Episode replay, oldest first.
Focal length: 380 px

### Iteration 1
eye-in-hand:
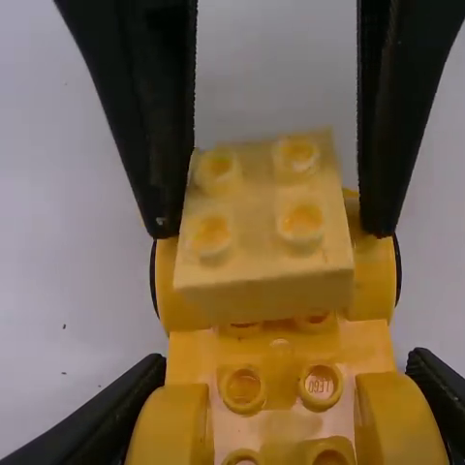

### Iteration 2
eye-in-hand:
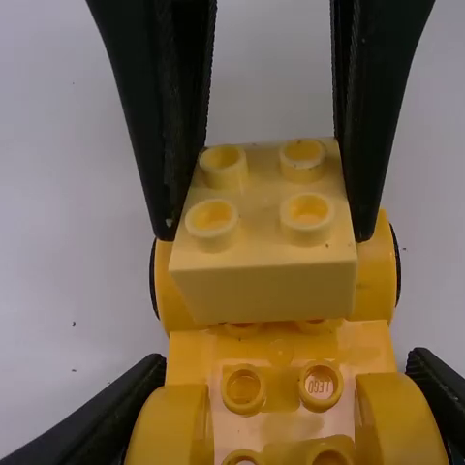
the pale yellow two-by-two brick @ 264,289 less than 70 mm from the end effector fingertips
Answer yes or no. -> yes
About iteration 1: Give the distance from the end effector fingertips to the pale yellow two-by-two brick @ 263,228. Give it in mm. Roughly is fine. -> 43
